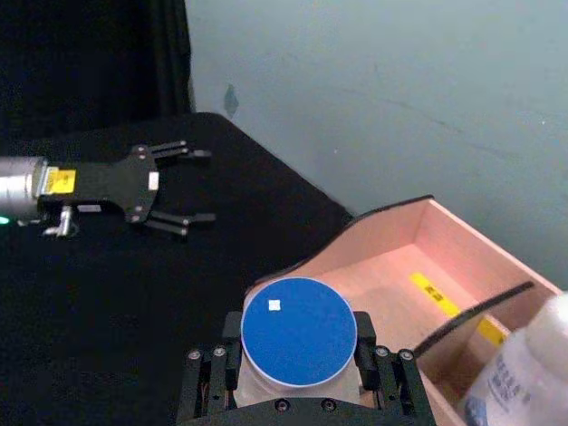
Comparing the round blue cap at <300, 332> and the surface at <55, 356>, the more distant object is the surface at <55, 356>.
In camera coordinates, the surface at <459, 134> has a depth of 361 millimetres.
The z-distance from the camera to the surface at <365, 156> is 482 millimetres.
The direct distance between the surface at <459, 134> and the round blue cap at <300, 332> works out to 307 millimetres.
